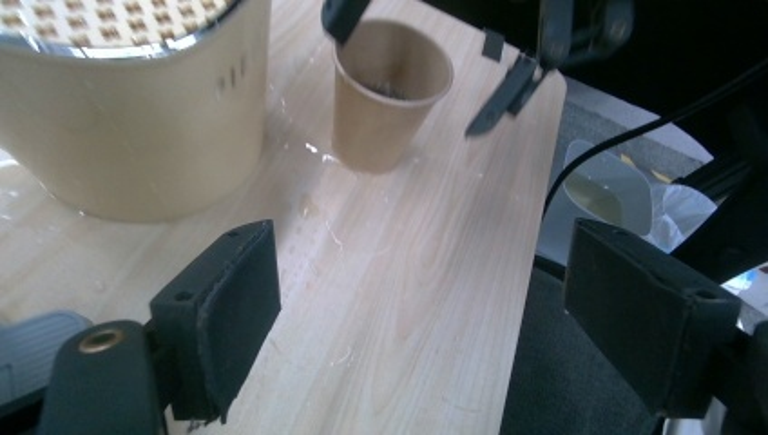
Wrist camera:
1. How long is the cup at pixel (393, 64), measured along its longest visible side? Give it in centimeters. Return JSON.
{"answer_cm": 9.7}
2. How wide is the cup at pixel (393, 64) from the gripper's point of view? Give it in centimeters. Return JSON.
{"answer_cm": 6.1}
